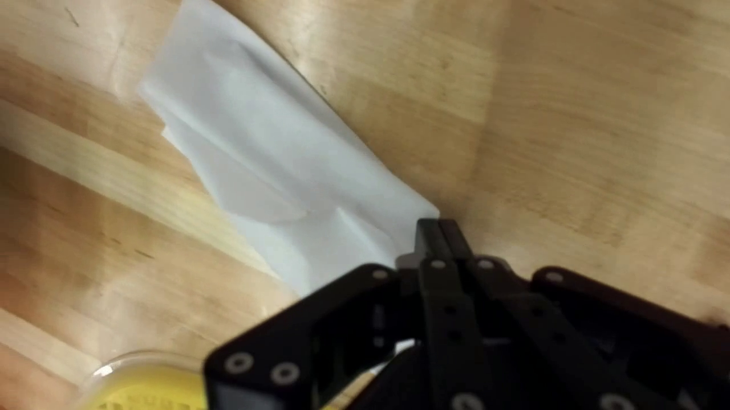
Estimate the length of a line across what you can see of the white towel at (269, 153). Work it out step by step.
True size ≈ 7.0 cm
Endpoints: (219, 205), (322, 100)
Apparent size = √((322 - 219)² + (205 - 100)²) = 147 px
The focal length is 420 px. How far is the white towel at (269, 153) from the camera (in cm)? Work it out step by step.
Depth = focal length · true size / apparent size = 420 · 7.0 / 147 = 20.0 cm
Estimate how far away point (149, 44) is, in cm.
19.5
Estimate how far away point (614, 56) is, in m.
0.15
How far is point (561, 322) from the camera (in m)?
0.09
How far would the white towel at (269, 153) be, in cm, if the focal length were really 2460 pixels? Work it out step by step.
Depth = focal length · true size / apparent size = 2460 · 7.0 / 147 = 117.1 cm
